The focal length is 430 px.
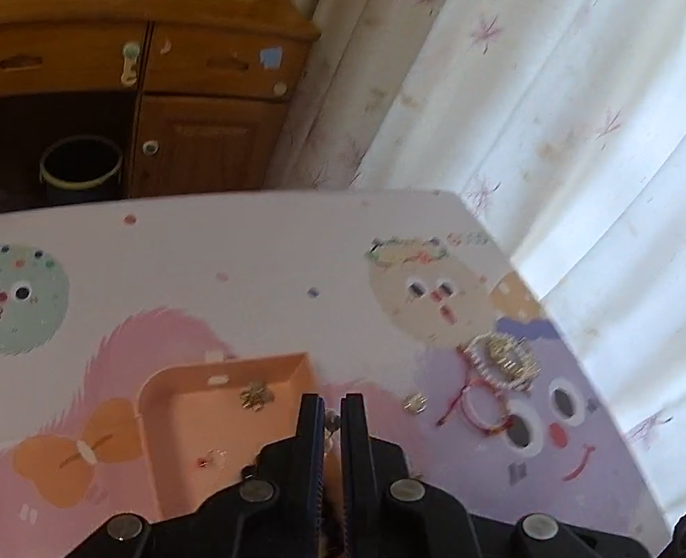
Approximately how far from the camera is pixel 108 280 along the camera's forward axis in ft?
1.116

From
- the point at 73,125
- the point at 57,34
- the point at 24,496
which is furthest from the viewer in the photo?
the point at 73,125

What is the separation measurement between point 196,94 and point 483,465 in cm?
82.0

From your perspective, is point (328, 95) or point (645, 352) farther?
point (328, 95)

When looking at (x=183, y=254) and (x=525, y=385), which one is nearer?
(x=183, y=254)

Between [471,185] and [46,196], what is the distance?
1023 mm

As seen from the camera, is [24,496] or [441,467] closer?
[24,496]

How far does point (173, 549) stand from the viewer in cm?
6.3

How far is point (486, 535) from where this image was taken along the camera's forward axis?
67 mm

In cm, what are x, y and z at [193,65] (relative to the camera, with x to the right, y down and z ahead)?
(-28.9, -41.8, 73.2)

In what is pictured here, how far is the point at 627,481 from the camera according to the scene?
417mm

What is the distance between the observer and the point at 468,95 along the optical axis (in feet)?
1.980

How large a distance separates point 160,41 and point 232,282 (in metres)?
0.567

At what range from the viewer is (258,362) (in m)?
0.302

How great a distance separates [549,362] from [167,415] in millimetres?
447

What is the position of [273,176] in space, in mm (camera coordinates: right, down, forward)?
(-172, -256, 1044)

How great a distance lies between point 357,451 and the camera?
93mm

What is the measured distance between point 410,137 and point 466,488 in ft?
1.690

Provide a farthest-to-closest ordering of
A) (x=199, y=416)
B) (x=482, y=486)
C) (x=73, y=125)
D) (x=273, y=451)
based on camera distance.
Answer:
(x=73, y=125), (x=482, y=486), (x=199, y=416), (x=273, y=451)

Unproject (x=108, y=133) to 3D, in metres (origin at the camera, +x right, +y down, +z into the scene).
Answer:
(-0.490, -0.309, 0.774)

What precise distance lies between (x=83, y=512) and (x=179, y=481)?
0.244 feet

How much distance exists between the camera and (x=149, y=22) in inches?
24.39

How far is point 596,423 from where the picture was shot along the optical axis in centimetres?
46.1
